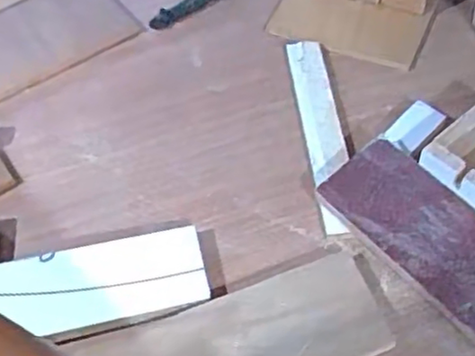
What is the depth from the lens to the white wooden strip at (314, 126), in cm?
68.2
